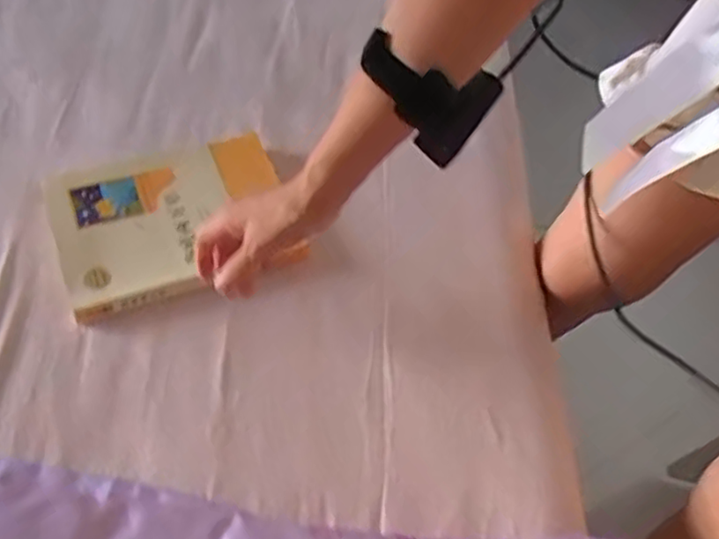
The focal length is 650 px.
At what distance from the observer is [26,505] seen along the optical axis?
42.0 centimetres

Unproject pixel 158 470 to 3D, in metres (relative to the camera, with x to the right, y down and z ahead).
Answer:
(-0.167, 0.167, 0.510)

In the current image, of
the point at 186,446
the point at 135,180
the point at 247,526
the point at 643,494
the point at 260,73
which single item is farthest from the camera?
the point at 643,494

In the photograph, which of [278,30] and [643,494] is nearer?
[278,30]

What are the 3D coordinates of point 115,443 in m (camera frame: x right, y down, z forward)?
(-0.207, 0.148, 0.521)

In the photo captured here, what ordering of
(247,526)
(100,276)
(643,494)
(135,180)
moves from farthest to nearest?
(643,494) > (135,180) > (100,276) > (247,526)

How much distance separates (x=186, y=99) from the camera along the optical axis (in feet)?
2.51

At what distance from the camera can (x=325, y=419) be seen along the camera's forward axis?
0.56 meters

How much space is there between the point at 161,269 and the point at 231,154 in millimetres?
154

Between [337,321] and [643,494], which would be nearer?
[337,321]

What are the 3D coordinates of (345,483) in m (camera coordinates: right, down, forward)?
(-0.012, 0.179, 0.531)

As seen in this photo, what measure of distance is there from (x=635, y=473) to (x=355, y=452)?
78.7cm

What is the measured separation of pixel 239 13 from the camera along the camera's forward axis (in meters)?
0.87

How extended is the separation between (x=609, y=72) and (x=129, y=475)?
0.50 metres

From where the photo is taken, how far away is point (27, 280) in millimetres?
593

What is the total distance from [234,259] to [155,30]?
451mm

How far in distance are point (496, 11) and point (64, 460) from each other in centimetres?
45.5

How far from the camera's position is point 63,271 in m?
0.58

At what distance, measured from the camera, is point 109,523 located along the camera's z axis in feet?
1.38

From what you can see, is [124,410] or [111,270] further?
[111,270]

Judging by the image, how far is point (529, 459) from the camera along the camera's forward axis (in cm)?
55.8

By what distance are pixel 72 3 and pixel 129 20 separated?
0.321ft

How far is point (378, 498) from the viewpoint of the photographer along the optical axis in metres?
0.52
